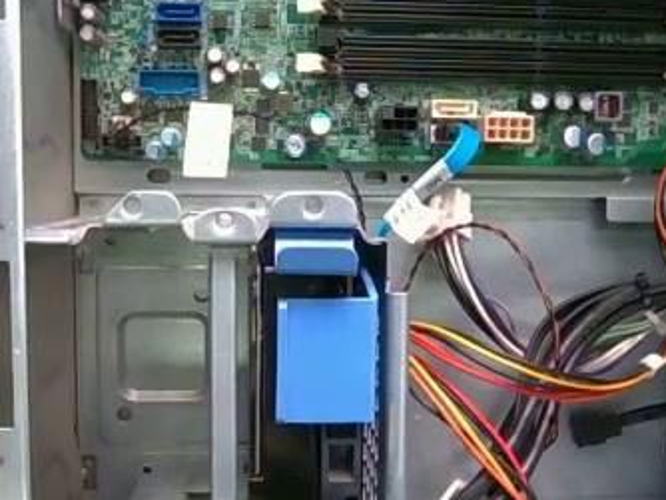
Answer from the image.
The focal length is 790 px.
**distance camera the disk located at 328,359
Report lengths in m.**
The z-distance from the camera to the disk located at 328,359 is 0.163 metres.

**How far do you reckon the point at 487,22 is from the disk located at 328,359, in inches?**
The point at 487,22 and the disk located at 328,359 sit about 7.2 inches from each other.

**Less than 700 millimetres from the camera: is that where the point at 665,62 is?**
Yes

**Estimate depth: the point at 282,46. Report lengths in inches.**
The distance from the camera to the point at 282,46 is 11.6 inches.

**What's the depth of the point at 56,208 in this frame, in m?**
The distance from the camera to the point at 56,208 is 0.273 metres.

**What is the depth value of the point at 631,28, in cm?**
The range from the camera to the point at 631,28 is 30.3 centimetres.

